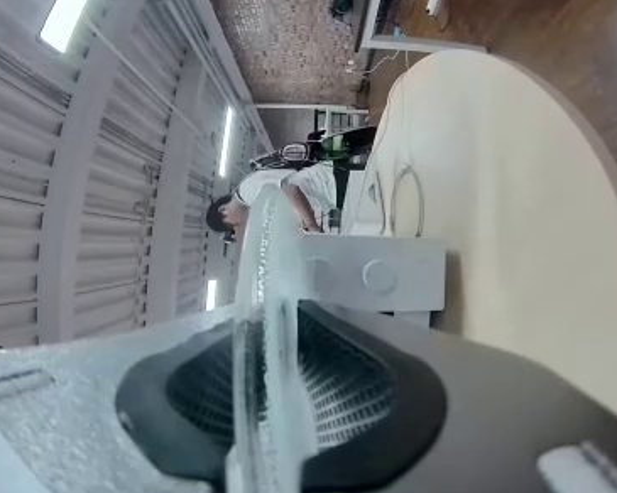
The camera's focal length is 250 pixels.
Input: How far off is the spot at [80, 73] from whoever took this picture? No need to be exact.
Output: Seen from the camera, the spot at [80, 73] lies at a depth of 4 feet.
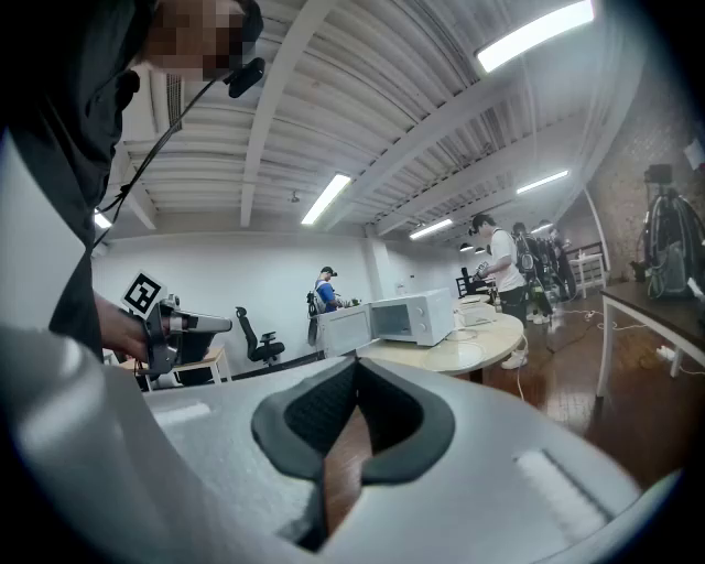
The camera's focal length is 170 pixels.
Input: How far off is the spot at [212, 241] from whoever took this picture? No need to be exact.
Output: Seen from the camera, the spot at [212, 241] lies at a depth of 7 feet.
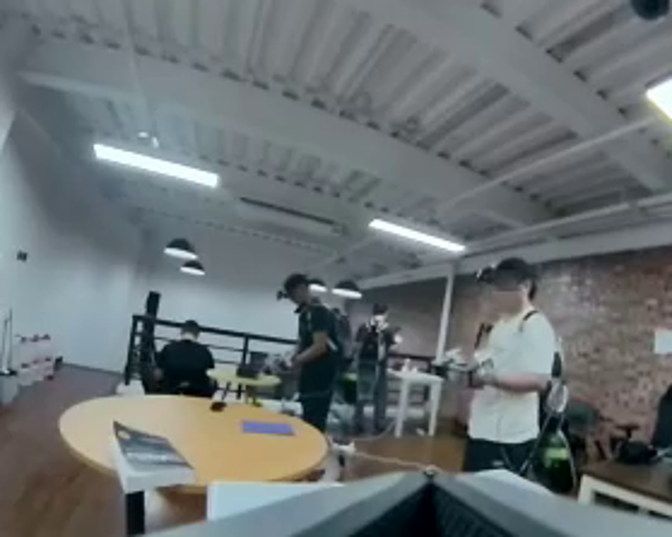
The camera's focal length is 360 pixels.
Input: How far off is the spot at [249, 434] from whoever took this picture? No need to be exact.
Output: Seen from the camera, the spot at [249, 434] lies at a depth of 4 feet.
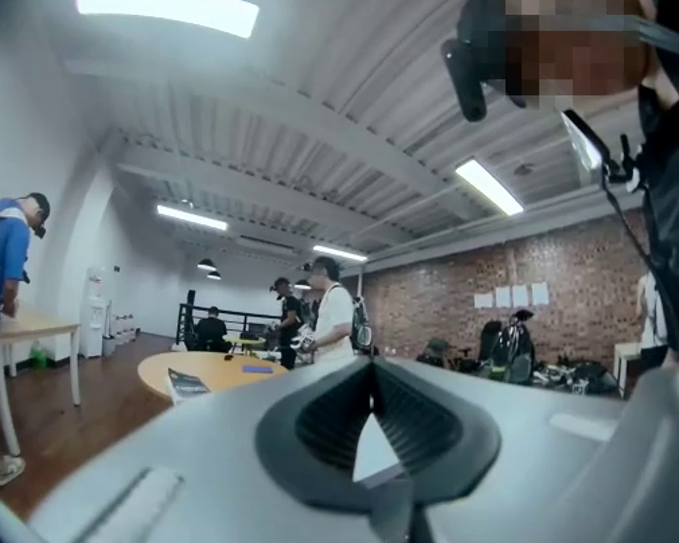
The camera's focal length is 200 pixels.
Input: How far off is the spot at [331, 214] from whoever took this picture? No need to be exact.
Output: Seen from the camera, the spot at [331, 214] lies at a depth of 10 feet.
